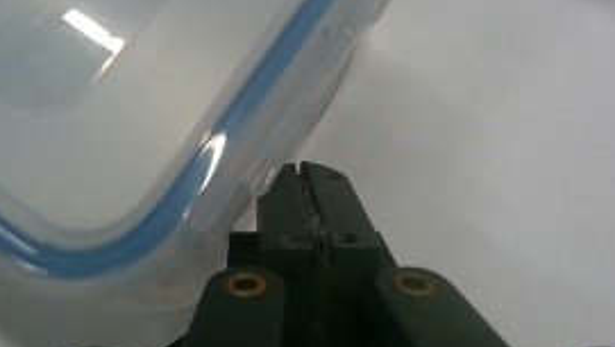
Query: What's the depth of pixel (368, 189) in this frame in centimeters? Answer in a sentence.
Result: Looking through the camera, pixel (368, 189) is about 15.3 cm away.
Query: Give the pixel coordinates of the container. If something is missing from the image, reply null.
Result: (57, 51)
